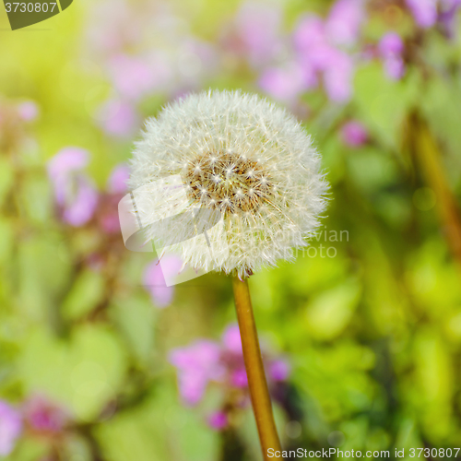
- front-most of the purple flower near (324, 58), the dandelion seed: the dandelion seed
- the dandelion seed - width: 0.039 metres
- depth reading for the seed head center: 0.097 metres
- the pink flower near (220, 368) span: 0.038 metres
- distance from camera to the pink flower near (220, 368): 0.159 metres
